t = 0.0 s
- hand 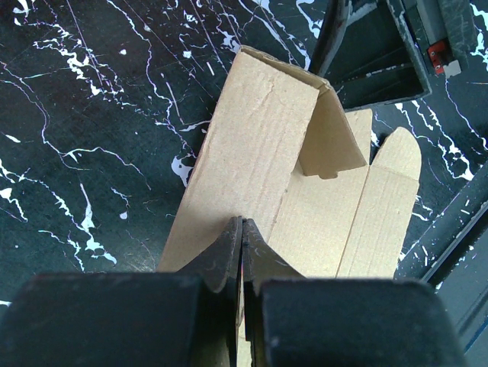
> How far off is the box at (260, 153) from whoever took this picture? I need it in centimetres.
That's 15.4 cm.
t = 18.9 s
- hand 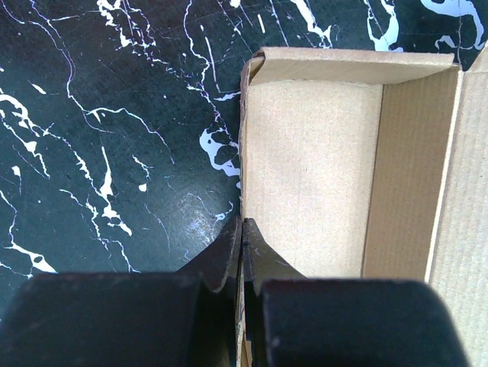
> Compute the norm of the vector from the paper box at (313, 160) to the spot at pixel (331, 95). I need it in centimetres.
I'd say 4.2 cm.
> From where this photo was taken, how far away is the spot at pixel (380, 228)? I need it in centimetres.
The depth is 19.4 cm.
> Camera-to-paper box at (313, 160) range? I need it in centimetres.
I'd say 19.6 cm.
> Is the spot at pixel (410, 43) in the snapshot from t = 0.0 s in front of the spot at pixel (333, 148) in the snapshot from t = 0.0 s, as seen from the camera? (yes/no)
yes
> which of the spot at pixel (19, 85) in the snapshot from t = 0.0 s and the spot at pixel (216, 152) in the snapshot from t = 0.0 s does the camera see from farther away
The spot at pixel (19, 85) in the snapshot from t = 0.0 s.
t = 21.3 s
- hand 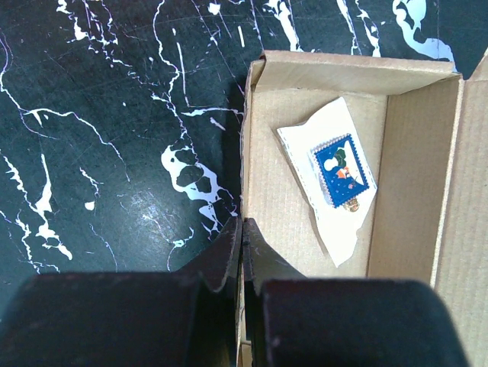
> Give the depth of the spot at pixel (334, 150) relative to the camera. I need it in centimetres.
About 17.8 cm from the camera.
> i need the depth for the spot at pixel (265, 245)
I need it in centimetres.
10.4 cm or so.
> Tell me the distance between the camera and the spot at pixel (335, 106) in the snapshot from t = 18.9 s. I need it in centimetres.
18.8 cm.
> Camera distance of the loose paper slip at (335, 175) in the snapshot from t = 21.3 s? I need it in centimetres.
Close to 18.0 cm.
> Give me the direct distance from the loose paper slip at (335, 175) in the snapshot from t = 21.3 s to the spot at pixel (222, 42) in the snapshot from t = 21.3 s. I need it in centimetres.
About 10.3 cm apart.
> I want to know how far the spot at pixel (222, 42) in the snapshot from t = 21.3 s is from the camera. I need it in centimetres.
Looks like 17.2 cm.
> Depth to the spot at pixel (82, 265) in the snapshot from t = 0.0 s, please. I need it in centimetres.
Approximately 21.9 cm.
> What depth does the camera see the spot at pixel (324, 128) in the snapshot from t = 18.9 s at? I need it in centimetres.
Roughly 19.1 cm.
